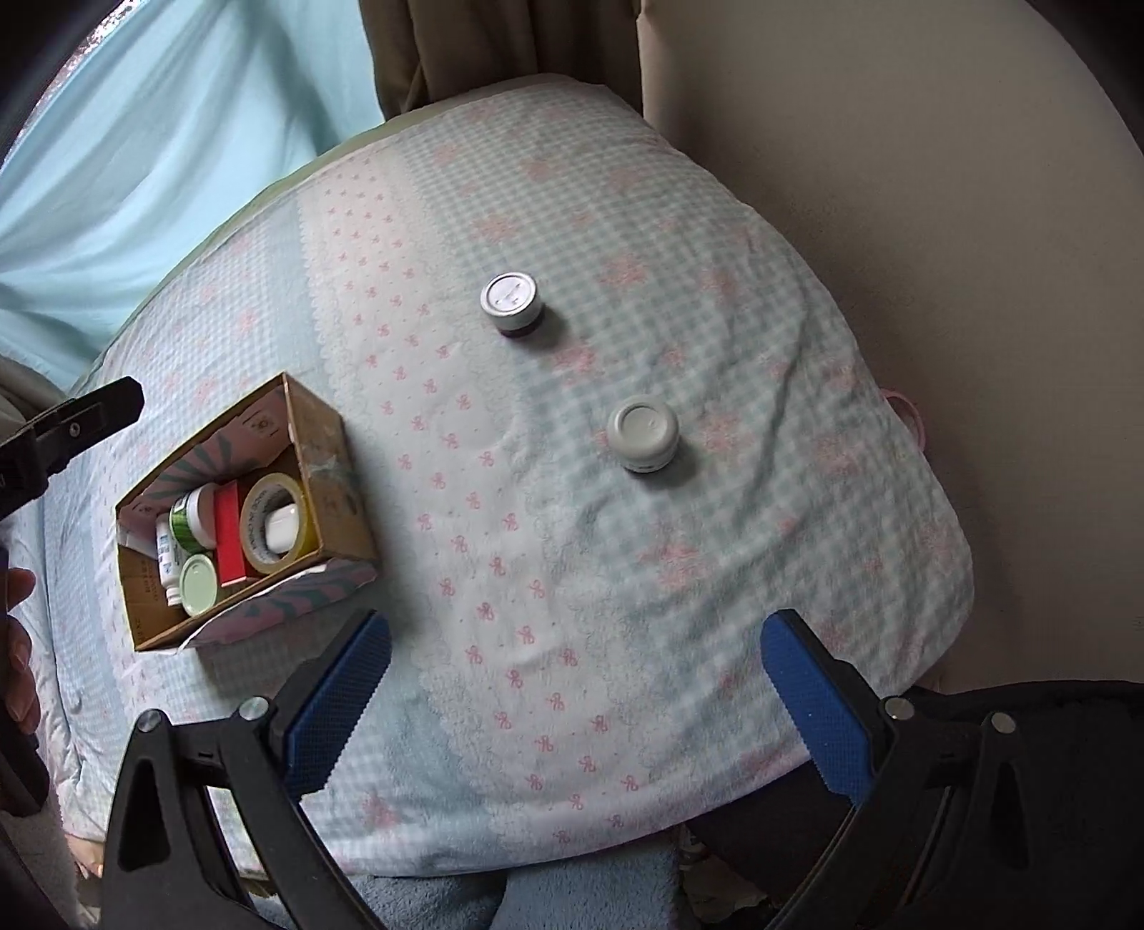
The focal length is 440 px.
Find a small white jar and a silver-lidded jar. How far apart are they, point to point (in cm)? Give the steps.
Small white jar: pixel (643, 435), depth ≈ 32.1 cm
Silver-lidded jar: pixel (511, 305), depth ≈ 36.5 cm
Gap in the image plane ≈ 16.4 cm
Depth gap = 36.5 − 32.1 = 4.4 cm
Distance = √(gap in the image plane² + depth gap²) = √(16.4² + 4.4²) = 17.0 cm
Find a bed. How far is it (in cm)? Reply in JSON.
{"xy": [714, 609], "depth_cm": 32.0}
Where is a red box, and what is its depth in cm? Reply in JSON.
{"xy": [230, 534], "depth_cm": 33.7}
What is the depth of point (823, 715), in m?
0.075
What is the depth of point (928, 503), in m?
0.327
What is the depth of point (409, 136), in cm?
48.0
